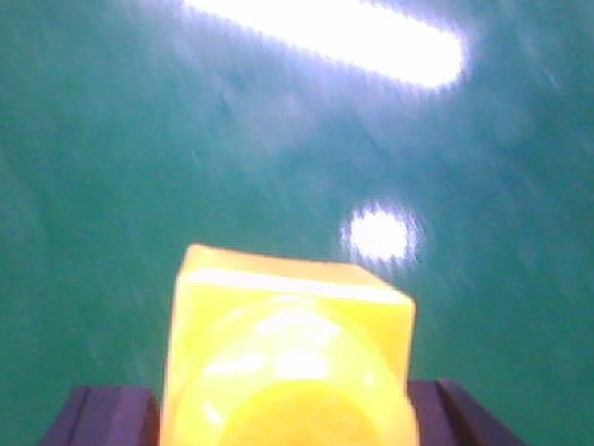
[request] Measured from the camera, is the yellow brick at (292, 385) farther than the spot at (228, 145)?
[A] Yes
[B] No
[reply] B
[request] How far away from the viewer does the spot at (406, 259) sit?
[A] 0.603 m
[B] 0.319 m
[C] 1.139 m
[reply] B
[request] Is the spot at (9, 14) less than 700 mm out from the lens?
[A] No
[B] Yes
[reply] B
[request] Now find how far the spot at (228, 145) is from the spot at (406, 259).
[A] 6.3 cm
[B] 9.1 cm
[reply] B
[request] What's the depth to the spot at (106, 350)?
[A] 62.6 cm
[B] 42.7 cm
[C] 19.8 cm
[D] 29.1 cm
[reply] D
